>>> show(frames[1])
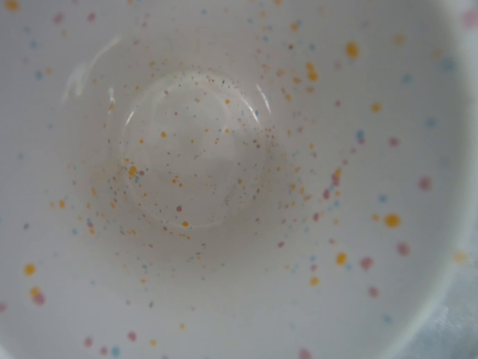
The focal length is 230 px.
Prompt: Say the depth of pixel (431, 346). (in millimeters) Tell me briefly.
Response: I'd say 211 millimeters.

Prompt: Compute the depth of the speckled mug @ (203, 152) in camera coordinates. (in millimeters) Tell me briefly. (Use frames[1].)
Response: Estimated at 122 millimeters.

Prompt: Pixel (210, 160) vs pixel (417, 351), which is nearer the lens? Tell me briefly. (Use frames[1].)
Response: Pixel (210, 160) is in front.

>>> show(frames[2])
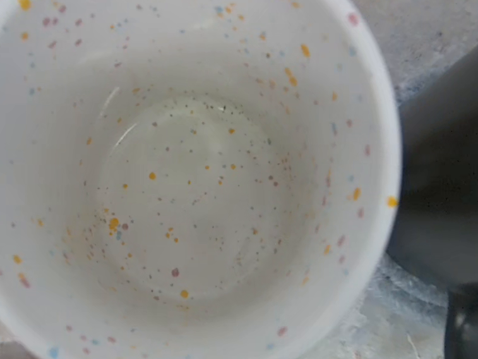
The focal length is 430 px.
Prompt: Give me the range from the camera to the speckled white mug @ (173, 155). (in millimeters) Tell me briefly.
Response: Its depth is about 172 millimeters.

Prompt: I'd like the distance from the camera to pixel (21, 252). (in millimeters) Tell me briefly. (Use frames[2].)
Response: 92 millimeters or so.

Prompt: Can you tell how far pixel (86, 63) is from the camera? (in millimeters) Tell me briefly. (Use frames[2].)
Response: Around 115 millimeters.

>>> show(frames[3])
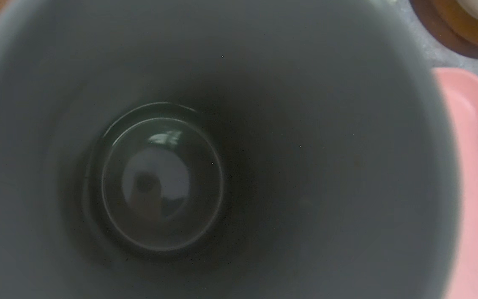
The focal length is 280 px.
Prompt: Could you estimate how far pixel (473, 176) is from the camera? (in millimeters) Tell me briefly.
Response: The depth is 219 millimeters.

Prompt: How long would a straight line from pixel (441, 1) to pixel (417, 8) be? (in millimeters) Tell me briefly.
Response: That's roughly 11 millimeters.

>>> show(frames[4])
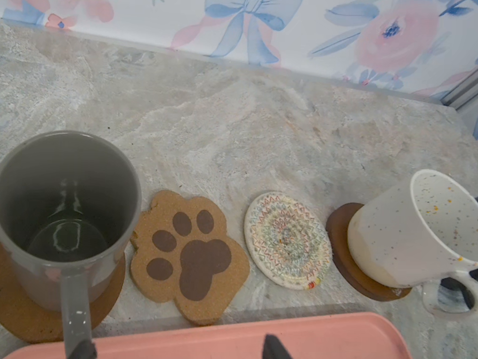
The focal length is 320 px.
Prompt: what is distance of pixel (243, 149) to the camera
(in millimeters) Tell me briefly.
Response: About 417 millimeters from the camera.

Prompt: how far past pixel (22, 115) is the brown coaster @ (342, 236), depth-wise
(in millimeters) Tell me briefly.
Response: Something like 100 millimeters.

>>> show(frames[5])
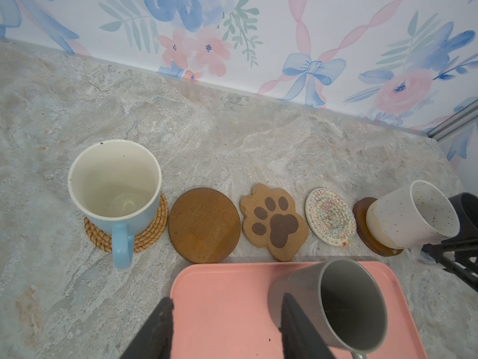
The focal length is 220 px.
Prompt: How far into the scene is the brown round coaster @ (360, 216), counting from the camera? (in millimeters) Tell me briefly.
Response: It's about 428 millimeters away.

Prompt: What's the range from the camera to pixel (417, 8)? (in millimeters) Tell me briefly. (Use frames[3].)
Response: About 223 millimeters from the camera.

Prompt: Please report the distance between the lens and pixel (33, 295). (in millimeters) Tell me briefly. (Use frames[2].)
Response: Roughly 85 millimeters.

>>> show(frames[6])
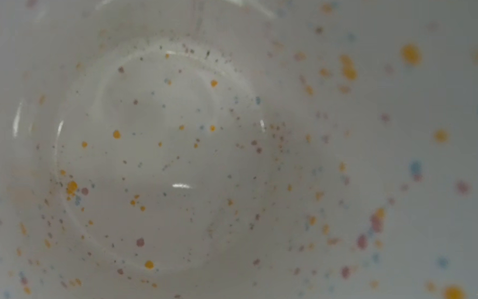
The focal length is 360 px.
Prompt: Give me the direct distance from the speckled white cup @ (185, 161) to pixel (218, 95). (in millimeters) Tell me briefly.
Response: Just about 22 millimeters.

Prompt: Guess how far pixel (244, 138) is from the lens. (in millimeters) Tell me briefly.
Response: It's 122 millimeters away.

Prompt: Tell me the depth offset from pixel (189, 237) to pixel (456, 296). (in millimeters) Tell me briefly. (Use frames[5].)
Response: Approximately 137 millimeters.

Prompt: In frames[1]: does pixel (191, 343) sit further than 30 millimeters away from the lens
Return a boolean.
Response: True

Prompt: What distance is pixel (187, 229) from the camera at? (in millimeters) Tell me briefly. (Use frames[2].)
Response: It's roughly 170 millimeters from the lens.

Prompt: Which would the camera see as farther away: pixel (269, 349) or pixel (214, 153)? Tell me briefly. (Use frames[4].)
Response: Pixel (214, 153) is further away.

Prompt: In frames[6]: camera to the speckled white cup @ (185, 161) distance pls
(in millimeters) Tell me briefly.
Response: That's 119 millimeters.

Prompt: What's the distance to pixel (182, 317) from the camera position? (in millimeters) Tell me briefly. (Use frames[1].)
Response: Estimated at 61 millimeters.

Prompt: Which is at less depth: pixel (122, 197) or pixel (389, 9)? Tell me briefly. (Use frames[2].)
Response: Pixel (122, 197) is closer to the camera.

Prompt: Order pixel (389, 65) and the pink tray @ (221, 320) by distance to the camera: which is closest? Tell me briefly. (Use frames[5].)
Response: The pink tray @ (221, 320) is in front.

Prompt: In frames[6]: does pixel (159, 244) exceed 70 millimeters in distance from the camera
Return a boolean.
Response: True

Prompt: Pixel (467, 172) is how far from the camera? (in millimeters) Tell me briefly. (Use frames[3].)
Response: The camera is 218 millimeters from pixel (467, 172).

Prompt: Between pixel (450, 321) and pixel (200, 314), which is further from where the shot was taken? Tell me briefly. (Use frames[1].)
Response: That would be pixel (450, 321).

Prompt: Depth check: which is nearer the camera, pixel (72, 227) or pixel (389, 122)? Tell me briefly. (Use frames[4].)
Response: Pixel (72, 227) is nearer.

